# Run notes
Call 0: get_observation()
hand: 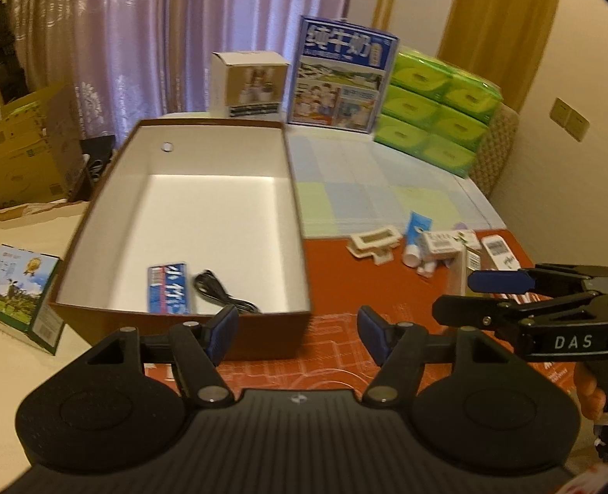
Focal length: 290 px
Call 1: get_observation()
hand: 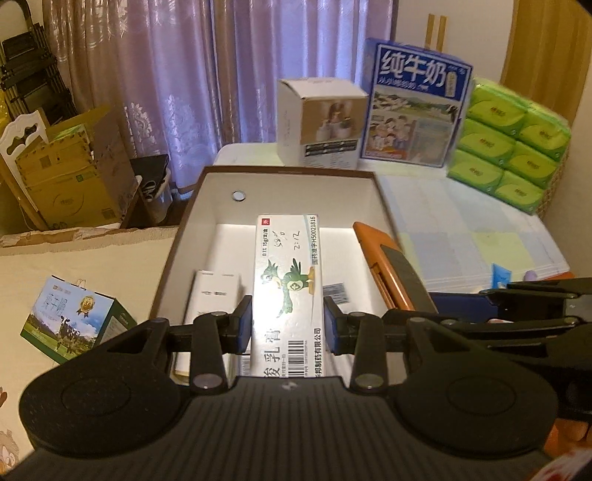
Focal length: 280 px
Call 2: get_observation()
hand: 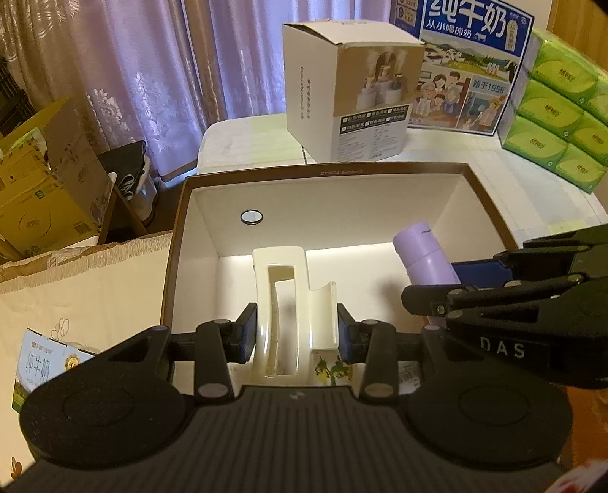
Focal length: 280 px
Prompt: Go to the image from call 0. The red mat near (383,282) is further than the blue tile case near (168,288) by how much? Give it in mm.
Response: 107

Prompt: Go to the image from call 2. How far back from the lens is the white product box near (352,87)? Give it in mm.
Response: 276

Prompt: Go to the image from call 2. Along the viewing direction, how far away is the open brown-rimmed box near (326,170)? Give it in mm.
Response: 218

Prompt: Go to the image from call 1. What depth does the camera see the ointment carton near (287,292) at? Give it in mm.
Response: 144

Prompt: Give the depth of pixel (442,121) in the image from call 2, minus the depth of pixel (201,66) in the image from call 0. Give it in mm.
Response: -778

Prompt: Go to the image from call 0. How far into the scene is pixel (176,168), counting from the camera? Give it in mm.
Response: 483

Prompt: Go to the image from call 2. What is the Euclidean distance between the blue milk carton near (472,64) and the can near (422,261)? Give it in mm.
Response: 401

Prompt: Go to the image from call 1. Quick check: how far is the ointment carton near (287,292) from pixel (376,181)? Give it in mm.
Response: 278

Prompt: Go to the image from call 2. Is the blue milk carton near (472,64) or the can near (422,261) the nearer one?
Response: can

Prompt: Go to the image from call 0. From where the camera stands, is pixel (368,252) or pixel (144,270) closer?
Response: pixel (144,270)

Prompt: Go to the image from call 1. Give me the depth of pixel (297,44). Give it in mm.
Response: 1138

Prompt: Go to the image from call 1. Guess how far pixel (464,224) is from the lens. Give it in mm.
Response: 482

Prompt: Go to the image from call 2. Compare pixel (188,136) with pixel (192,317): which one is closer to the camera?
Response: pixel (192,317)

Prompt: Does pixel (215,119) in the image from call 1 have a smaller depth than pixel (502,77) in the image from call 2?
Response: No

